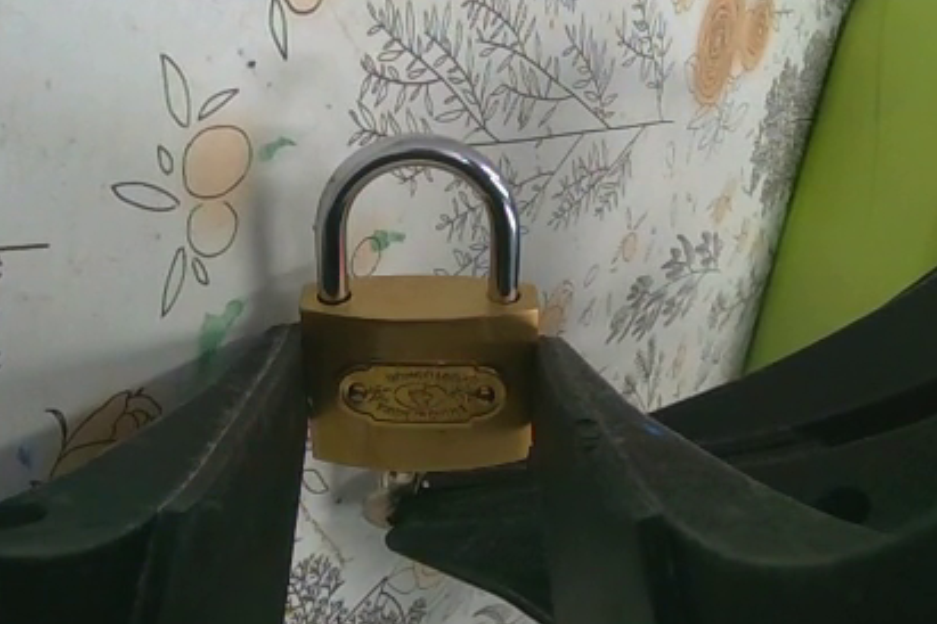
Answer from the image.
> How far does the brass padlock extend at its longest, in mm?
52
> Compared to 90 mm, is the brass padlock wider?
Nope.
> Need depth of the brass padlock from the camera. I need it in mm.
134
